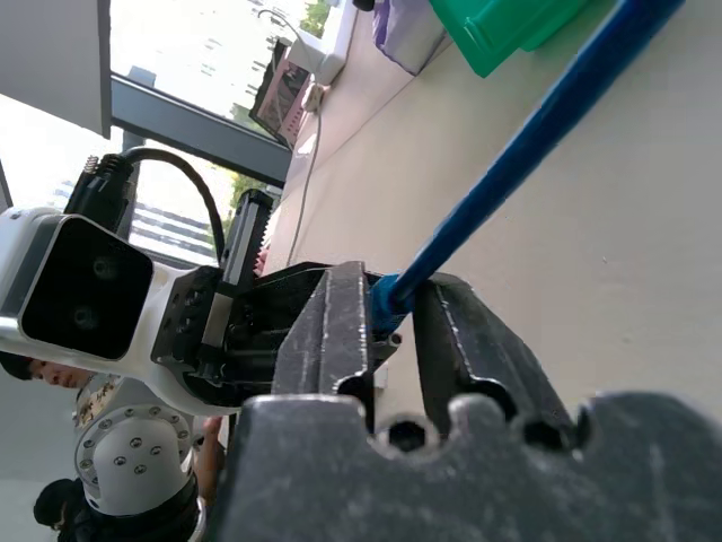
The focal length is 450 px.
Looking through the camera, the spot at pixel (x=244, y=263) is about 16.9 centimeters away.
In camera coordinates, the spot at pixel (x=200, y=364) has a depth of 15.4 centimeters.
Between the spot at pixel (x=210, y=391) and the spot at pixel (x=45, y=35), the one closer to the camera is the spot at pixel (x=210, y=391).
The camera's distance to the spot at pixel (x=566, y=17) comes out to 23.0 centimeters.
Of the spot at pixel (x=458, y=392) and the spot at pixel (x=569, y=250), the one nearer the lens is the spot at pixel (x=458, y=392).
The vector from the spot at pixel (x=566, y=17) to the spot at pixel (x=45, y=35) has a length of 134.4 centimeters.
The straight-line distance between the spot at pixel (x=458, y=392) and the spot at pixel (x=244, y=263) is 12.0 centimeters.
